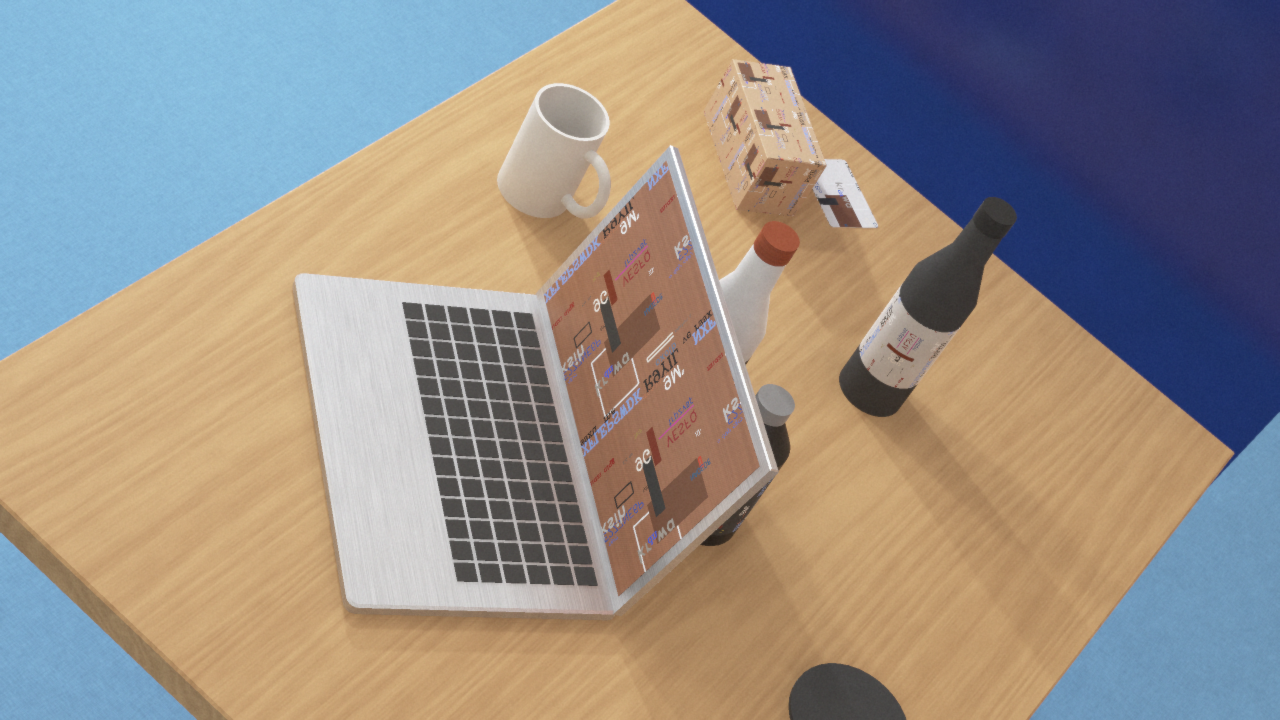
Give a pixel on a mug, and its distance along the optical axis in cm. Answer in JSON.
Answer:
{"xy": [556, 154], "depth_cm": 183.2}

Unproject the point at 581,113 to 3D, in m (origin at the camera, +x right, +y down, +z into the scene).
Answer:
(-0.050, -0.210, 1.876)

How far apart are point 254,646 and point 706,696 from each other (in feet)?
1.111

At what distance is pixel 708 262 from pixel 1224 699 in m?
1.552

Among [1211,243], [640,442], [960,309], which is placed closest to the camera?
[640,442]

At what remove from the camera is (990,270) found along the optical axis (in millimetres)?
2079

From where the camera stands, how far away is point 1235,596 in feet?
9.982

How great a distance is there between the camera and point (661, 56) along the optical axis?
209.5 cm

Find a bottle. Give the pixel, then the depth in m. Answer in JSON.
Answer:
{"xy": [924, 315], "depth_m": 1.801}

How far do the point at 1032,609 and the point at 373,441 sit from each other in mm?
567

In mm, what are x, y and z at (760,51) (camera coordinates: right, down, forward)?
(124, -318, 2274)

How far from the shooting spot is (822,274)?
1981 millimetres

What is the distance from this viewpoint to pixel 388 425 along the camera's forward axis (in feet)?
5.439

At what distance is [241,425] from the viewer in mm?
1620

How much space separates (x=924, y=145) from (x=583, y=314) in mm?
599

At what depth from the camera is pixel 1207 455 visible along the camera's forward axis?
2027 millimetres

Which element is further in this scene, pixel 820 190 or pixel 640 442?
pixel 820 190

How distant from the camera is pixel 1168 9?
199.6 centimetres

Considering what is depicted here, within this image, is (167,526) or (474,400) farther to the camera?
(474,400)
